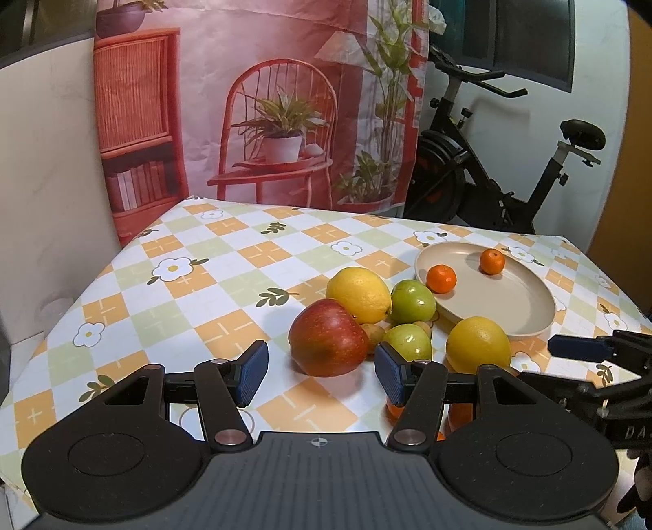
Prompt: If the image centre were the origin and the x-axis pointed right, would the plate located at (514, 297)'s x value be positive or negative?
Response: Positive

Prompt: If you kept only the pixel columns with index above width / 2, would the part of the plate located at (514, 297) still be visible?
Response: Yes

